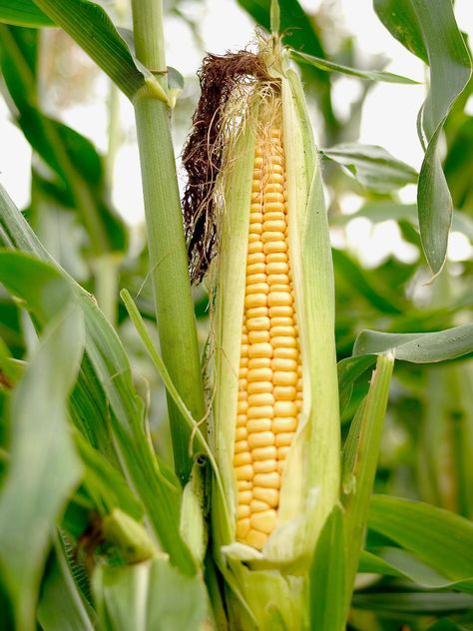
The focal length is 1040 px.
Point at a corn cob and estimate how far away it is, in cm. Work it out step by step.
Pixel: (263, 327)
Endpoints: (251, 56), (271, 627)
Size in the image = √((271 − 251)² + (627 − 56)²) = 571 px
Physical size ≈ 24.0 cm
Distance = focal length × physical size ÷ size in the image = 1040 × 24.0 ÷ 571 = 43.7 cm
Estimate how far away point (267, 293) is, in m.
0.445
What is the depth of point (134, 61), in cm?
45.4
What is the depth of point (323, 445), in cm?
41.1
